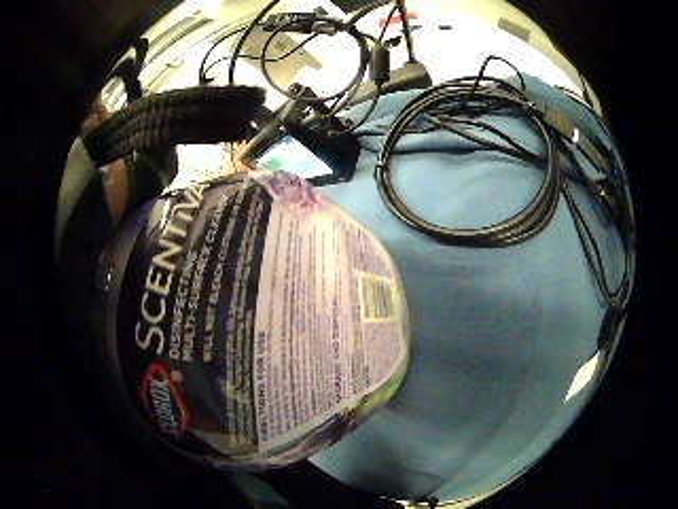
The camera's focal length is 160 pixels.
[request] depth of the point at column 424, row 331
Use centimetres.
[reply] 9.3
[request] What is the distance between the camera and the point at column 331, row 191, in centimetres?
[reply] 19.3
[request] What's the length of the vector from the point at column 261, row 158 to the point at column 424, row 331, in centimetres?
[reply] 23.4
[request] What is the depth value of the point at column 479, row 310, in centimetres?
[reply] 7.4
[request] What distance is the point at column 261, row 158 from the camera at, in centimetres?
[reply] 16.3
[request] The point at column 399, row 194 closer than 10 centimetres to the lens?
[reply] No
